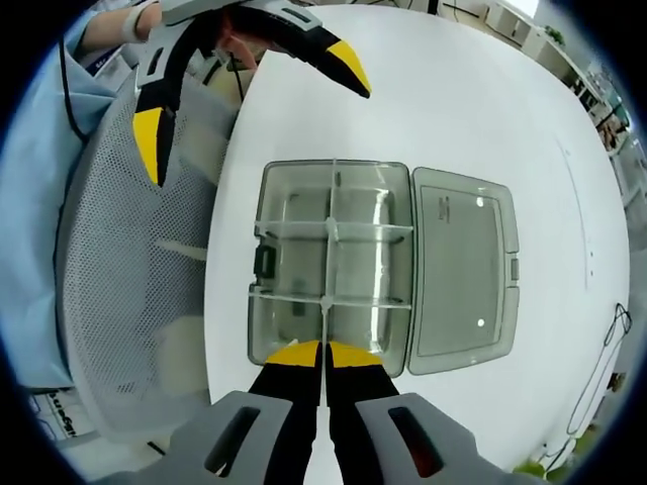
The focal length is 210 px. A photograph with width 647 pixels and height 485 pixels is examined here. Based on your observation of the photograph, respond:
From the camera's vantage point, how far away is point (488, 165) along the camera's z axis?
0.604ft

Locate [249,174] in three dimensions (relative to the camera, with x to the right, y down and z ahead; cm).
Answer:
(-8.2, -8.0, 21.5)

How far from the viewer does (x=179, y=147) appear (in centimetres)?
19.3

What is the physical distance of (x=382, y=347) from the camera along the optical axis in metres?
0.169

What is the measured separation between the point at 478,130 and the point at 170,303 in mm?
450

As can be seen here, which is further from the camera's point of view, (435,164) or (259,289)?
(435,164)

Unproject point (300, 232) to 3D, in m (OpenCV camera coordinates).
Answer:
(-0.020, -0.012, 0.182)

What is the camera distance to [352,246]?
0.188m

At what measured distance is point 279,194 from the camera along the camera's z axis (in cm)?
20.4

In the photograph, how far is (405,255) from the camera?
15.8 cm

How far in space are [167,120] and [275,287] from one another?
0.519 feet

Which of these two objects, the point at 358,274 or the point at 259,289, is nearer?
the point at 259,289

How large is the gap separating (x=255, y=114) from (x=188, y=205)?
0.144 m

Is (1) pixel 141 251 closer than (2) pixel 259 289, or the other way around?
(2) pixel 259 289

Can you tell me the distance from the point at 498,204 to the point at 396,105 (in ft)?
0.537

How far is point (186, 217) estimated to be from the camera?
225 millimetres

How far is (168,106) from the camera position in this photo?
83mm

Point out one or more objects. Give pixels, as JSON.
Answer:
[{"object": "clear divider", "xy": [324, 321]}]
